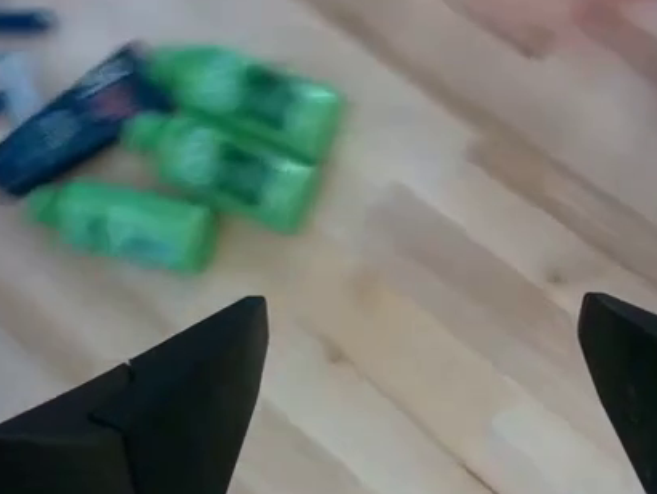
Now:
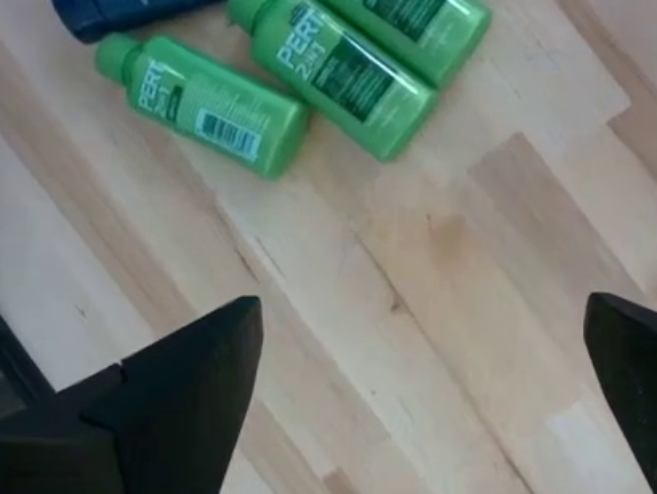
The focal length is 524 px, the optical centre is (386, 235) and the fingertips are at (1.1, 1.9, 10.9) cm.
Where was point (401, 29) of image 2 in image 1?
[267, 123]
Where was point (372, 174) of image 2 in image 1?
[282, 247]
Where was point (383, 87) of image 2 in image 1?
[265, 174]
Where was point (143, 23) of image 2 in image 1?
[56, 174]
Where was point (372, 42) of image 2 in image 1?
[250, 140]
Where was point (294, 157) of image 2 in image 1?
[213, 251]
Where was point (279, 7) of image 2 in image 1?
[168, 132]
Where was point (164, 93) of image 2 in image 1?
[86, 228]
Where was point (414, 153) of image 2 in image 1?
[312, 220]
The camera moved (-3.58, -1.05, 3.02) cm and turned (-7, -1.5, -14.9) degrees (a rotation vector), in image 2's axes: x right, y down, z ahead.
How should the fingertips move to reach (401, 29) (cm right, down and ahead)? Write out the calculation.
Match in image 1: (267, 123)
Lens distortion: small
Without the rotation = (267, 123) rotated by (7, 1.5, 14.9) degrees = (319, 29)
Parallax in x = 319 − 401 = -82 px
Pixels from centre = 319 − 386 = -67 px
Depth = (focal length × move right − pixels from centre × move ahead) ÷ parallax = (524 × (-3.58) − (-67) × 3.02) ÷ (-82) = (-1875.92 − (-202.34)) ÷ (-82) = -1673.58 ÷ (-82) = 20.4 cm
Right of the camera = (x − centre x) × depth ÷ focal length = (401 − 386) × 20.4 ÷ 524 = 0.6 cm
Down from the camera = (y − centre y) × depth ÷ focal length = (29 − 235) × 20.4 ÷ 524 = -8.0 cm
From the fingertips = (right, down, depth) − fingertips = (0.6, -8.0, 20.4) − (1.1, 1.9, 10.9) = (-0.5, -9.9, 9.5) cm
Would closing now pinch that exact spot? no
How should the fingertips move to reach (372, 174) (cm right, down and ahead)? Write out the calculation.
Match in image 1: (282, 247)
Lens distortion: small
Without the rotation = (282, 247) rotated by (7, 1.5, 14.9) degrees = (304, 158)
Parallax in x = 304 − 372 = -68 px
Pixels from centre = 304 − 386 = -82 px
Depth = (focal length × move right − pixels from centre × move ahead) ÷ parallax = (524 × (-3.58) − (-82) × 3.02) ÷ (-68) = (-1875.92 − (-247.64)) ÷ (-68) = -1628.28 ÷ (-68) = 23.9 cm
Right of the camera = (x − centre x) × depth ÷ focal length = (372 − 386) × 23.9 ÷ 524 = -0.6 cm
Down from the camera = (y − centre y) × depth ÷ focal length = (174 − 235) × 23.9 ÷ 524 = -2.8 cm
From the fingertips = (right, down, depth) − fingertips = (-0.6, -2.8, 23.9) − (1.1, 1.9, 10.9) = (-1.7, -4.7, 13.0) cm
Would closing now pinch that exact spot? no
